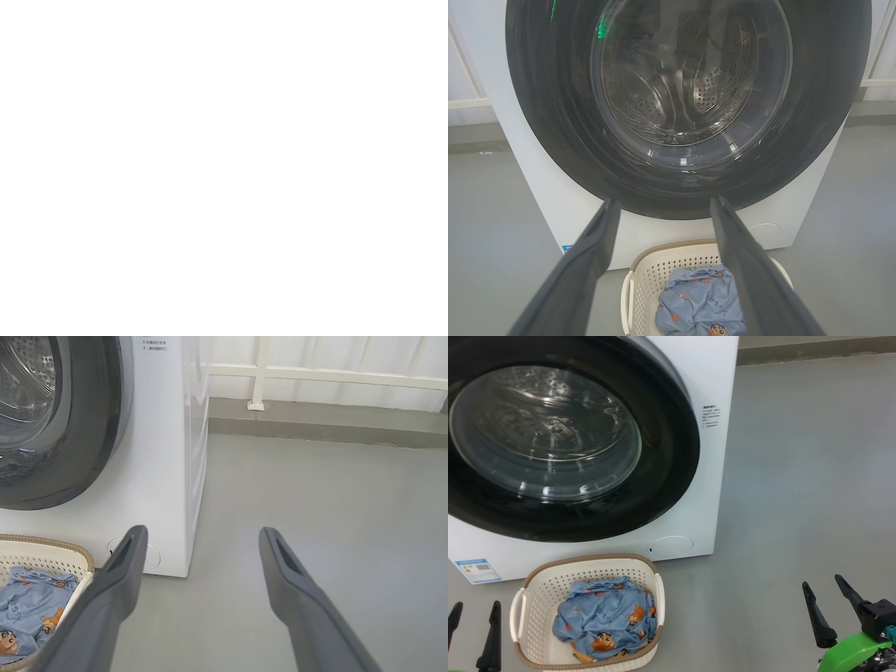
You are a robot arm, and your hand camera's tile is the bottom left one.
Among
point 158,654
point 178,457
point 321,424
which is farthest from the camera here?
point 321,424

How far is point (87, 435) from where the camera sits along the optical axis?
0.342 meters

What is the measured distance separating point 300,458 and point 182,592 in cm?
67.4

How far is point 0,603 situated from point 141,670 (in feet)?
0.839

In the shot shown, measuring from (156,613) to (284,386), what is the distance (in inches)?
42.65

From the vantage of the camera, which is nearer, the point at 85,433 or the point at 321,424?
the point at 85,433

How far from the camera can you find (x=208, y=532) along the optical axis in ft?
2.386

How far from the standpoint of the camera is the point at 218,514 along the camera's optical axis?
2.563 feet

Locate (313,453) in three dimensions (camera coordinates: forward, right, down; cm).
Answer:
(109.1, 33.1, -18.7)

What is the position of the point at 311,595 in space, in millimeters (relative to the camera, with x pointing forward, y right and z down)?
(77, 22, 24)

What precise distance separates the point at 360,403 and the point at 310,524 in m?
0.790

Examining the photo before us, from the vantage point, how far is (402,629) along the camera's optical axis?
1.881ft

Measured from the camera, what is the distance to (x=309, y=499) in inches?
34.02

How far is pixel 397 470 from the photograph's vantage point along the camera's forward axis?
1028 millimetres

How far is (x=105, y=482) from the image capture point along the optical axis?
43.6 centimetres

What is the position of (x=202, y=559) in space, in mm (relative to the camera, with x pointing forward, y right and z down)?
(658, -51, 127)

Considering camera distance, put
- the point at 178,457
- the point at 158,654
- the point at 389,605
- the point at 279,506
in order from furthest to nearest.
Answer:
the point at 279,506 > the point at 389,605 > the point at 158,654 > the point at 178,457

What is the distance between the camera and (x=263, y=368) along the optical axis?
1.087 meters

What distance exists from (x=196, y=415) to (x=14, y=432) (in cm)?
29.6

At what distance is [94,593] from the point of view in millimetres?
71

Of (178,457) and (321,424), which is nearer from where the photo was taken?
(178,457)

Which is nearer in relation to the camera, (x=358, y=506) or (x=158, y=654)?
(x=158, y=654)

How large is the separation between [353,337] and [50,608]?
1257mm
